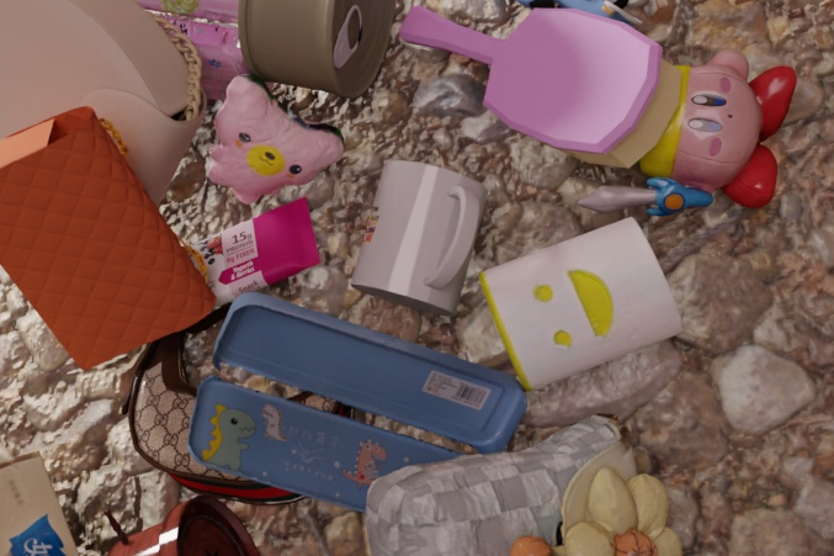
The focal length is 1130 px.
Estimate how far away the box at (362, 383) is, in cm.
73.3
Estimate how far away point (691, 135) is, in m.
0.71
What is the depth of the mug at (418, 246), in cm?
76.7
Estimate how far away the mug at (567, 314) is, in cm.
73.2
